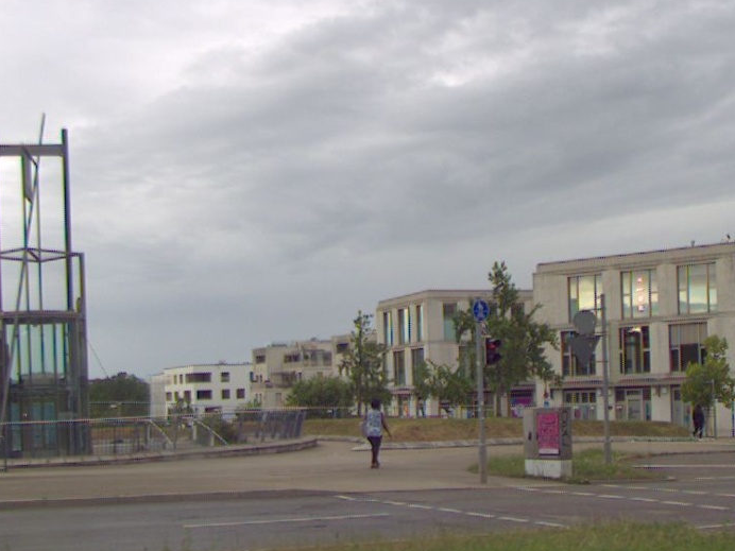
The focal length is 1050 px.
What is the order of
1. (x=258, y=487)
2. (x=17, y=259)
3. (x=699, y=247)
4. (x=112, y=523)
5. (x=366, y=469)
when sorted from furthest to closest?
(x=699, y=247) > (x=17, y=259) > (x=366, y=469) > (x=258, y=487) > (x=112, y=523)

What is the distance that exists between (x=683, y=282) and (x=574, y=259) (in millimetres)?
8509

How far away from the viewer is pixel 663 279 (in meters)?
75.8

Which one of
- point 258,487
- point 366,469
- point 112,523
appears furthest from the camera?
point 366,469

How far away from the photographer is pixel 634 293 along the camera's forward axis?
77555 millimetres

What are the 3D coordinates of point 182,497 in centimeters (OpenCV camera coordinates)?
(-274, 314, 1512)

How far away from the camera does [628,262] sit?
257 ft

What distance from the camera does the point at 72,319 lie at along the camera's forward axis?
38.5 metres

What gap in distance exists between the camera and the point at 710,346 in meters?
63.3

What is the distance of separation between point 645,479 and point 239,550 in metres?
12.8

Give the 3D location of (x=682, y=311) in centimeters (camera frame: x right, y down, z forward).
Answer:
(2228, 254, 7491)

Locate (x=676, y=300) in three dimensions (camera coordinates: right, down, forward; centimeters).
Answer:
(2194, 182, 7532)

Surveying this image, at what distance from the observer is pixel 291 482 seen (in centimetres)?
1760

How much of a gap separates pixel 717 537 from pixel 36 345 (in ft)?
114

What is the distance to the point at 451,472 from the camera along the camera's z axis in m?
20.7

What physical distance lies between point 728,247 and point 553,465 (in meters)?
55.2

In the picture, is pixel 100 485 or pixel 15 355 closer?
pixel 100 485

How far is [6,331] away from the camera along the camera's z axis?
1334 inches

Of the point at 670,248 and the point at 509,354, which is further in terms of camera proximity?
the point at 670,248

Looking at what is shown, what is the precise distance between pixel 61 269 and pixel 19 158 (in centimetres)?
411

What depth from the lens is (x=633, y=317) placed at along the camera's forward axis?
7707 centimetres

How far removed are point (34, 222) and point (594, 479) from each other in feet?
92.5

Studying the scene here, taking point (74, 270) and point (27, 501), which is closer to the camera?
point (27, 501)
